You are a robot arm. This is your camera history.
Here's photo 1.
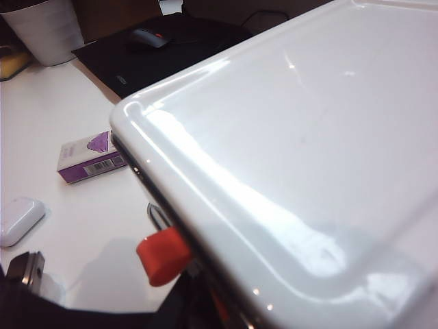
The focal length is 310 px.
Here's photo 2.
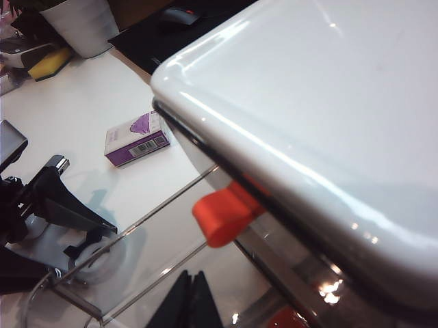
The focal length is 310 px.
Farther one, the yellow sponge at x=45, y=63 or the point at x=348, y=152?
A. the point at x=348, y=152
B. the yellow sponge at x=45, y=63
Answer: B. the yellow sponge at x=45, y=63
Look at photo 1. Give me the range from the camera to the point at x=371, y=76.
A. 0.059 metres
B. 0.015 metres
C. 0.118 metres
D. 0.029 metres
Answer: C. 0.118 metres
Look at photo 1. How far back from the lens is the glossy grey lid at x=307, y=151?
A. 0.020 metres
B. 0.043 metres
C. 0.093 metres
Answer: C. 0.093 metres
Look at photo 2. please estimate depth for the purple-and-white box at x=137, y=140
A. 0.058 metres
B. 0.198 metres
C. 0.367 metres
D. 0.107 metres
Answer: C. 0.367 metres
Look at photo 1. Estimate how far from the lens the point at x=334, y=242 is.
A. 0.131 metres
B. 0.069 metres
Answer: B. 0.069 metres
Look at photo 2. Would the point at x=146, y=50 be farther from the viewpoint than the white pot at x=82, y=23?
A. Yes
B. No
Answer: B. No
